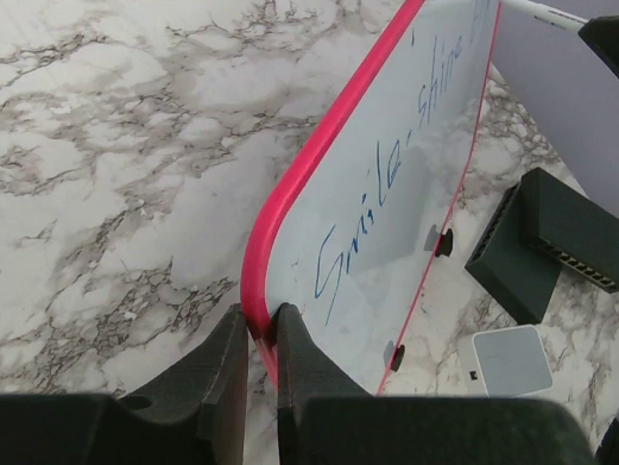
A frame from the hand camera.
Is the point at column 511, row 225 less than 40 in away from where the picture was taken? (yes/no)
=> Yes
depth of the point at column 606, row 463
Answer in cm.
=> 51.0 cm
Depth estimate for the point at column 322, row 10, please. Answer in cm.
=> 56.9 cm
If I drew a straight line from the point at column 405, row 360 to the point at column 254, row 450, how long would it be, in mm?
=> 414 mm
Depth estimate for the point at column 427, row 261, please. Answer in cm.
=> 44.4 cm
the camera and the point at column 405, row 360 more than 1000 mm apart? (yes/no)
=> No
